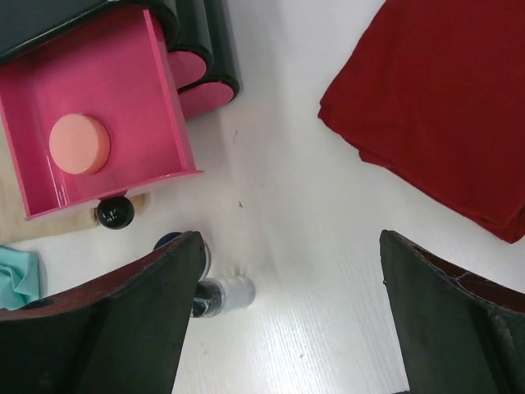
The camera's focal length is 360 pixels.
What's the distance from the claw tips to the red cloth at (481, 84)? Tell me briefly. roughly 273 mm
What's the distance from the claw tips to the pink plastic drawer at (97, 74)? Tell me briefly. roughly 283 mm
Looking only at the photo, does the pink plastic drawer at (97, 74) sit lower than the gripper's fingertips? no
